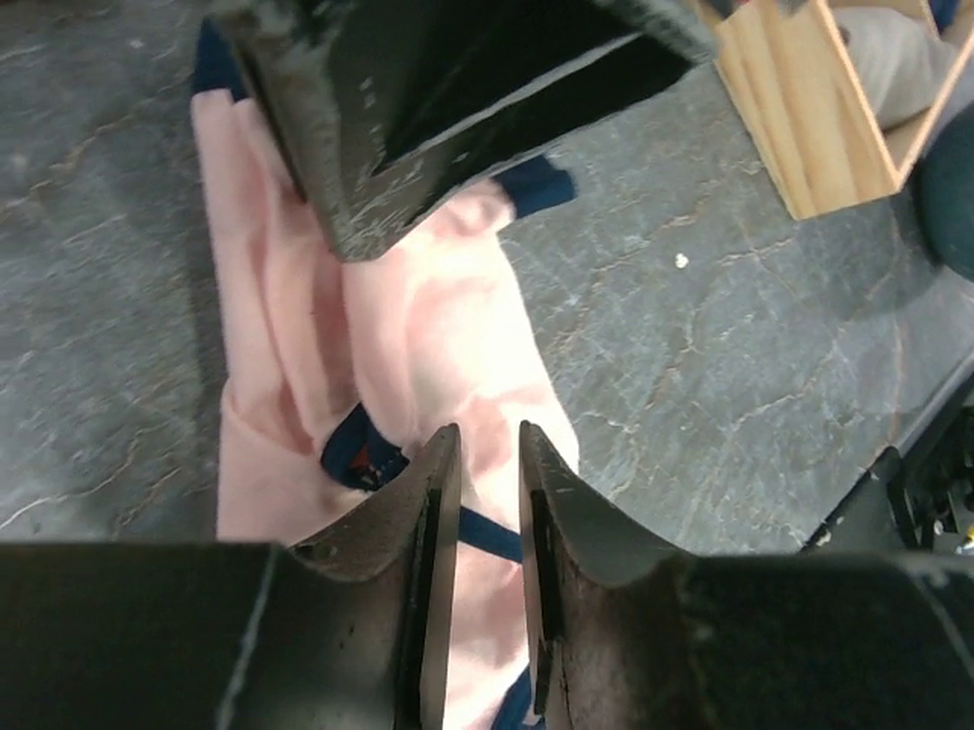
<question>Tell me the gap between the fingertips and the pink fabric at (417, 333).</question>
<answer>Approximately 3.2 centimeters.</answer>
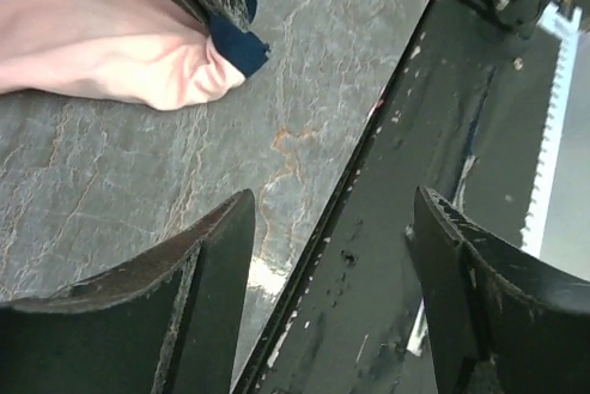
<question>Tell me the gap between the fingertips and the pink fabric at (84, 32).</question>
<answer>Approximately 15.2 centimeters.</answer>
